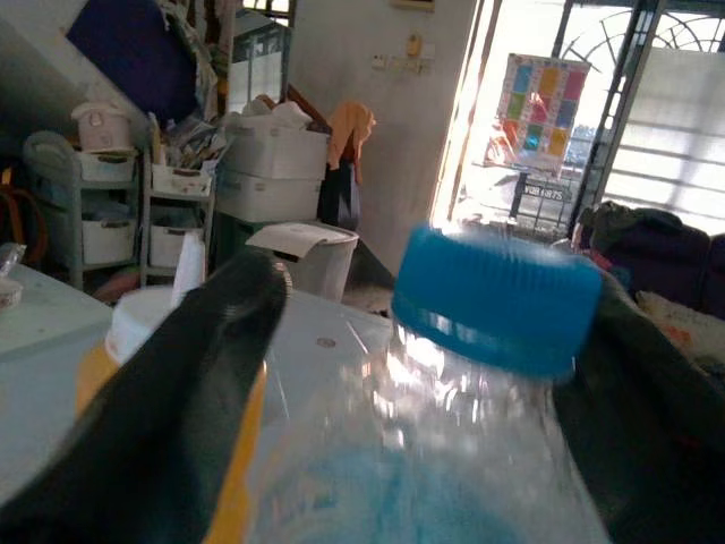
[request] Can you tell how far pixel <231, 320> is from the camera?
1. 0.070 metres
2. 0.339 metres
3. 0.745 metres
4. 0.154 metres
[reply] 1
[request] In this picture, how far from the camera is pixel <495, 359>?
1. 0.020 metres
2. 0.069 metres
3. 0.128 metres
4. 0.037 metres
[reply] 2
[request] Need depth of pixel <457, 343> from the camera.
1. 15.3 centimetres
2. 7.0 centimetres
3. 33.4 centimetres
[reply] 2
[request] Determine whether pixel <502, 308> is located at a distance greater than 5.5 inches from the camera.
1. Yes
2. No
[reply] 2
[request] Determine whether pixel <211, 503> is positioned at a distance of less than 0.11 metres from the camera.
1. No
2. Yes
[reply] 2
